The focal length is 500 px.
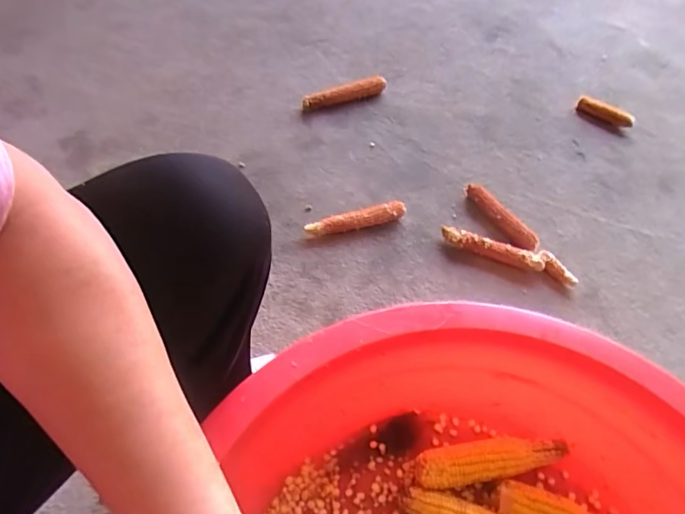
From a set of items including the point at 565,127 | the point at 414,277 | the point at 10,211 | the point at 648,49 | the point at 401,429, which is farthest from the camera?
the point at 648,49

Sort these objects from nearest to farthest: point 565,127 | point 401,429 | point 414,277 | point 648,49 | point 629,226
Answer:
1. point 401,429
2. point 414,277
3. point 629,226
4. point 565,127
5. point 648,49

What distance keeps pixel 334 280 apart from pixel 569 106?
715 millimetres

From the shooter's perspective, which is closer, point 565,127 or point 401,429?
point 401,429

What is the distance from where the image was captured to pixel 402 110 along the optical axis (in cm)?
105.3

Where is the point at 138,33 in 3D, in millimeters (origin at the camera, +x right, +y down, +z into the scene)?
(-424, -466, 1054)

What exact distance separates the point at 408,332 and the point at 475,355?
0.340 ft

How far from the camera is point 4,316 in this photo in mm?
231

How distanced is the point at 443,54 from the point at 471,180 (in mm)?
353

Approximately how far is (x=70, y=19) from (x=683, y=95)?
1390 millimetres

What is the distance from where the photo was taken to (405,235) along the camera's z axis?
86.4 centimetres

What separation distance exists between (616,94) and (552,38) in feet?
0.742

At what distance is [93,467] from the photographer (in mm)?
241

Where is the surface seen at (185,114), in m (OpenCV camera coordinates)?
(-0.298, -0.270, 0.954)

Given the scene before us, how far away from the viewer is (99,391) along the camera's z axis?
0.237 metres

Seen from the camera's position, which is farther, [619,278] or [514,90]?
[514,90]

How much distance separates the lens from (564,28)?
1.257m

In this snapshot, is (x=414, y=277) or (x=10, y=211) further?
(x=414, y=277)

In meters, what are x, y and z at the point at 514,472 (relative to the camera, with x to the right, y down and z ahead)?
(0.218, 0.274, 0.617)

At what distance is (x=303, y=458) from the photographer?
62.0cm

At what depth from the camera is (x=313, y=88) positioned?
1082mm

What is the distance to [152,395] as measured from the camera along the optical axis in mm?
249

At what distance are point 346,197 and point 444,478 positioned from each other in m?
0.505
